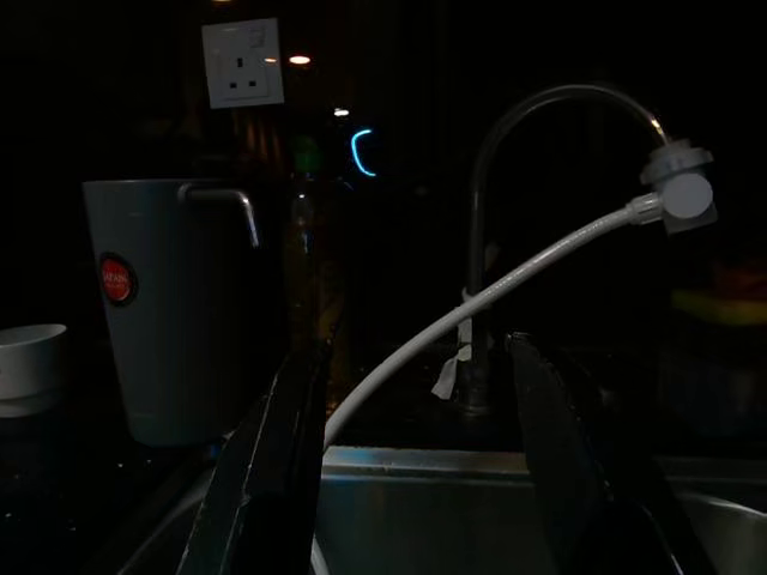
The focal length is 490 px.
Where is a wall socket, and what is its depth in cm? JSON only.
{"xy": [243, 71], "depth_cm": 50.5}
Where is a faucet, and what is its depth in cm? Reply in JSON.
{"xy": [470, 395], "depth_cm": 47.7}
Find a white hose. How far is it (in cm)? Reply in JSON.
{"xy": [635, 212], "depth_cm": 32.9}
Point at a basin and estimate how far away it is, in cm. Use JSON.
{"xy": [400, 512], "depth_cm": 43.8}
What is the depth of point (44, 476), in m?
0.405
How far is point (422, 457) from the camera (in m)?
0.451
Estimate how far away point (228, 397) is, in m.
0.463
